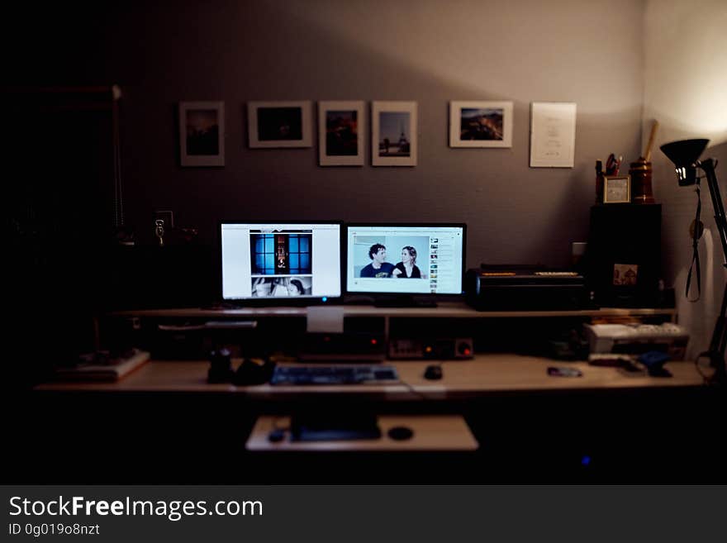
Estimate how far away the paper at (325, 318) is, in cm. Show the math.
Edges: (306, 319), (344, 319)
Real size: about 16.5 cm
Size in the image = 344 - 306 = 38 px
Focal length: about 440 px
Depth = focal length * real size / size in the image = 440 * 16.5 / 38 = 191.1 cm
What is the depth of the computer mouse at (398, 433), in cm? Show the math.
Edges: (386, 433), (414, 433)
Real size: about 9.0 cm
Size in the image = 414 - 386 = 28 px
Depth = focal length * real size / size in the image = 440 * 9.0 / 28 = 141.4 cm
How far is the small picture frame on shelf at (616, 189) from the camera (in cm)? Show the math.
Edges: (603, 189), (630, 189)
Real size: about 13.4 cm
Size in the image = 630 - 603 = 27 px
Depth = focal length * real size / size in the image = 440 * 13.4 / 27 = 218.4 cm
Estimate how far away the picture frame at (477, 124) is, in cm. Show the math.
Edges: (448, 124), (512, 124)
Real size: about 34.0 cm
Size in the image = 512 - 448 = 64 px
Depth = focal length * real size / size in the image = 440 * 34.0 / 64 = 233.8 cm
